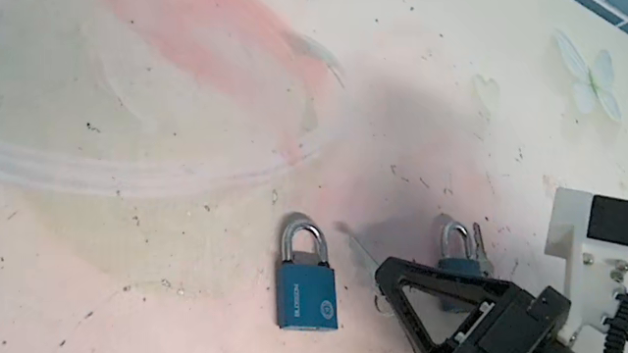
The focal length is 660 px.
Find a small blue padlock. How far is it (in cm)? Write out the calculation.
Pixel: (306, 282)
Edges: (301, 217), (308, 329)
Apparent size = √((308 − 301)² + (329 − 217)²) = 112 px
Real size ≈ 6.6 cm
Depth = focal length × real size ÷ apparent size = 660 × 6.6 ÷ 112 = 38.9 cm
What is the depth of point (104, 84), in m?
0.35
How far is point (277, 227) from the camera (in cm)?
39.7
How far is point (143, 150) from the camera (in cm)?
35.5
